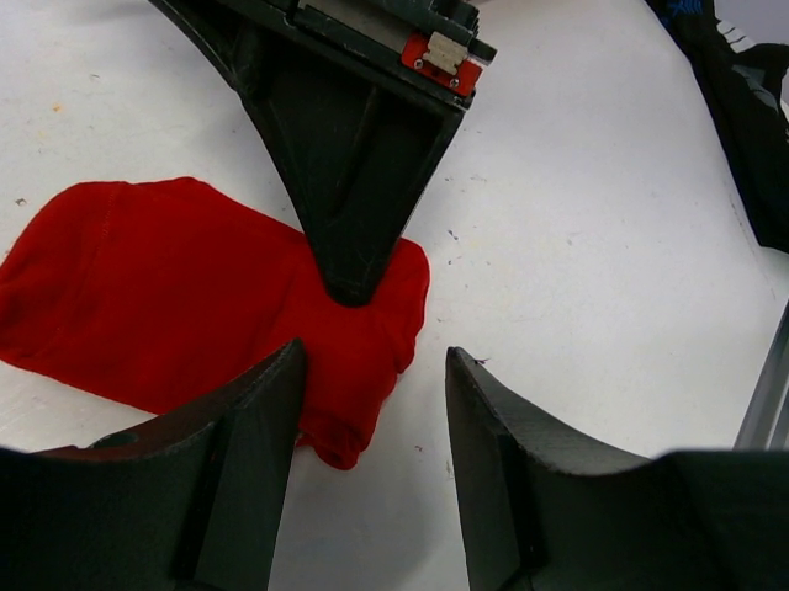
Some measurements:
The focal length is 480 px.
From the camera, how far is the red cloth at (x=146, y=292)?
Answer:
15.8 centimeters.
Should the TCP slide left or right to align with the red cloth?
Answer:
Left.
